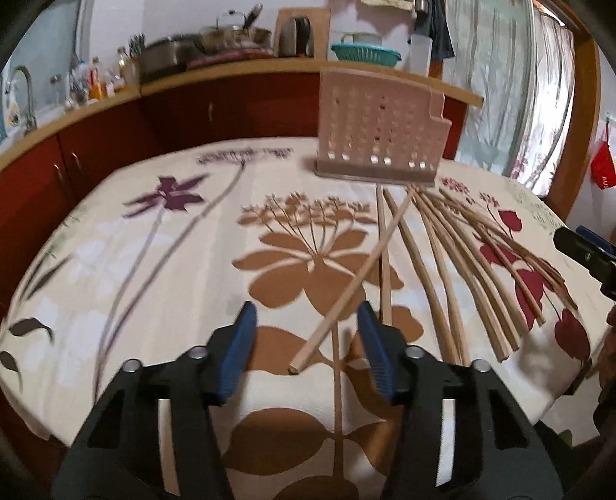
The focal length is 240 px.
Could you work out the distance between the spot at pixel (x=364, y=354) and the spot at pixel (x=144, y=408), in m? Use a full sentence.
The spot at pixel (x=144, y=408) lies at a distance from the spot at pixel (x=364, y=354) of about 0.119 m.
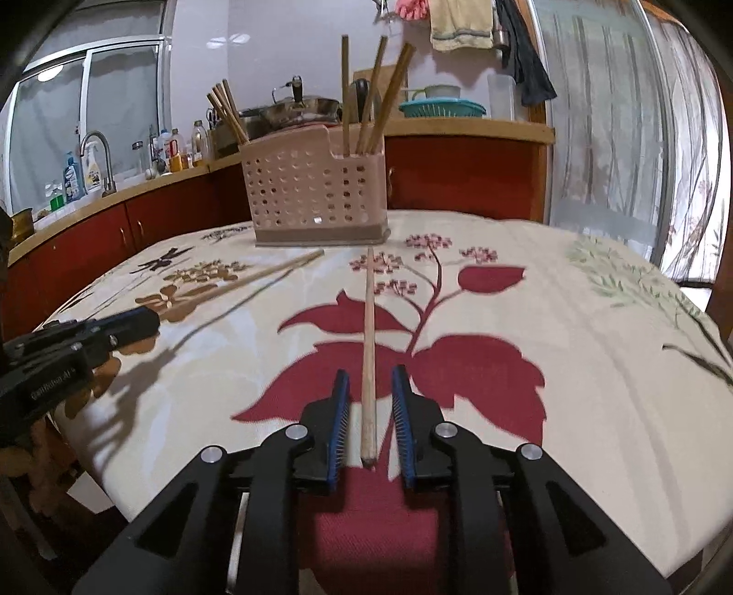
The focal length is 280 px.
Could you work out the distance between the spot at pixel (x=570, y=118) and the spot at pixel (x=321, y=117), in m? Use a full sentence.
The spot at pixel (x=321, y=117) lies at a distance from the spot at pixel (x=570, y=118) of about 1.092 m.
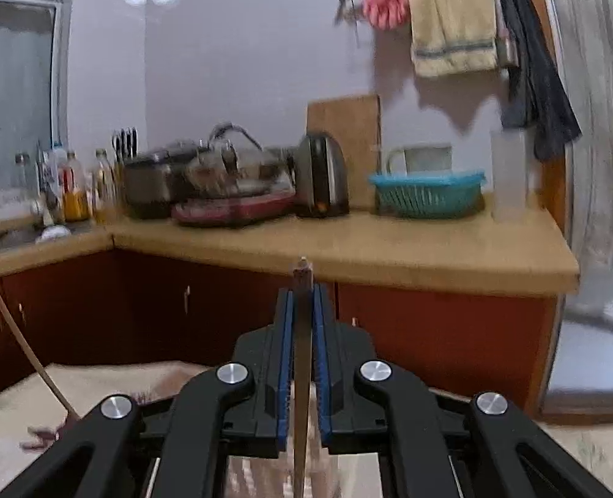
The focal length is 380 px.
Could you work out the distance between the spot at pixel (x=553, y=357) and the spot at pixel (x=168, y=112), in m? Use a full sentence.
The spot at pixel (x=168, y=112) lies at a distance from the spot at pixel (x=553, y=357) of about 1.907 m.
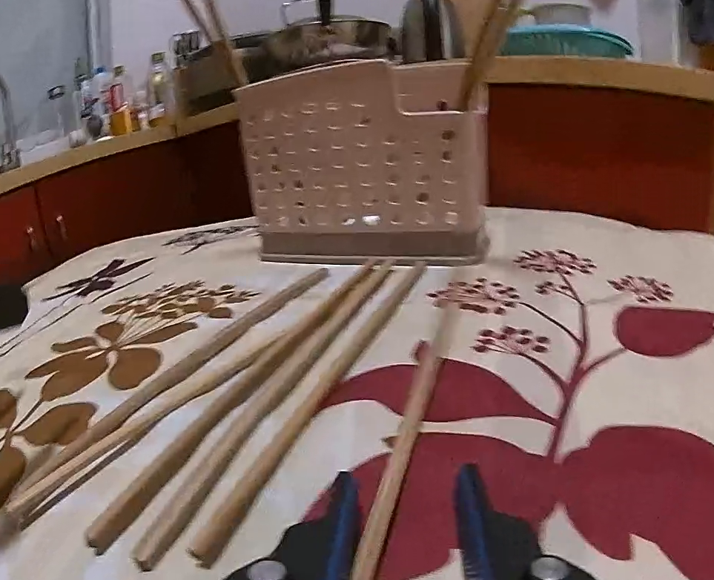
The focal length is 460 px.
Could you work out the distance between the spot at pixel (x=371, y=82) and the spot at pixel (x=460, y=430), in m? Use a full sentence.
The spot at pixel (x=460, y=430) lies at a distance from the spot at pixel (x=371, y=82) of about 0.231 m.
